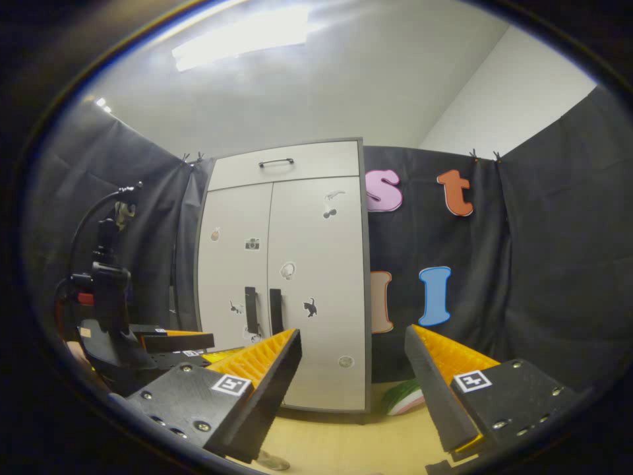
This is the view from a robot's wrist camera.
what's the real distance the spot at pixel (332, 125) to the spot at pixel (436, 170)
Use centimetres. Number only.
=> 169
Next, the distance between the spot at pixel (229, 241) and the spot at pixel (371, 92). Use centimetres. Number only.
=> 205
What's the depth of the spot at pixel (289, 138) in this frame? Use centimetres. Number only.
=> 236
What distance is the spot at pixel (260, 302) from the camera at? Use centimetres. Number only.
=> 54
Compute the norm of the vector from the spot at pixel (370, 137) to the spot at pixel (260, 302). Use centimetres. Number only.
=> 256
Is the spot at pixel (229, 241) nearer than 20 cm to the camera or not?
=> No
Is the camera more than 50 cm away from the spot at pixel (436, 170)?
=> Yes
